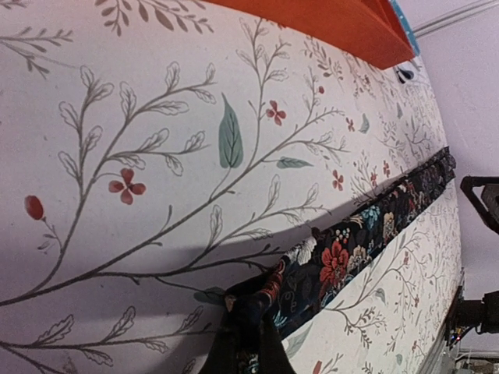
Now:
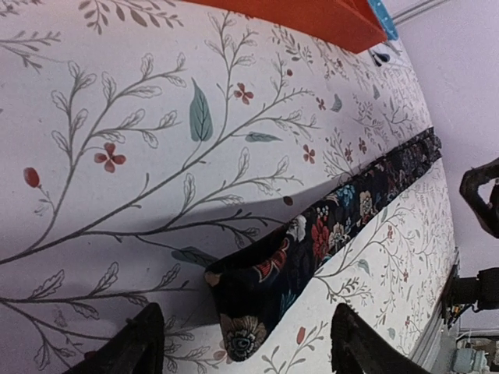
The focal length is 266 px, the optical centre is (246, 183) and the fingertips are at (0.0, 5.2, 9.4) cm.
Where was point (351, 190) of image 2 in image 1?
[376, 211]
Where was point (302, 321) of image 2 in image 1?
[319, 355]
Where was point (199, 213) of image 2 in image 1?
[226, 249]
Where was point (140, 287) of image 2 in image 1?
[159, 331]
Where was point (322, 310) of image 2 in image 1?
[339, 342]
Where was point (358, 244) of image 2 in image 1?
[377, 273]
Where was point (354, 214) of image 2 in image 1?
[377, 236]
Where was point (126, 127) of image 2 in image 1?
[147, 150]
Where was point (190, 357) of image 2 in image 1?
out of view
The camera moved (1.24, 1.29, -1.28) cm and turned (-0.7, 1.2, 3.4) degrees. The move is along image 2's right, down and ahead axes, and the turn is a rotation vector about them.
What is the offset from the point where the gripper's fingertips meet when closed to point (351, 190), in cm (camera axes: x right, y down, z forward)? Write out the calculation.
In image 1: (376, 211)
Lens distortion: too large to triangulate
Depth ≈ 18.2 cm
Right of the camera ≈ 7.5 cm
Down from the camera ≈ 0.5 cm
From the fingertips = (right, down, depth) - fingertips = (7.5, 0.5, 18.2) - (0.0, 5.2, 9.4) = (7.5, -4.7, 8.8) cm
Between the fingers? no
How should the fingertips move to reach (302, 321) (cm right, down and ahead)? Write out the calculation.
In image 1: (319, 355)
Lens distortion: too large to triangulate
Depth ≈ 14.6 cm
Right of the camera ≈ 3.4 cm
Down from the camera ≈ 8.5 cm
From the fingertips = (right, down, depth) - fingertips = (3.4, 8.5, 14.6) - (0.0, 5.2, 9.4) = (3.4, 3.3, 5.2) cm
Between the fingers? no
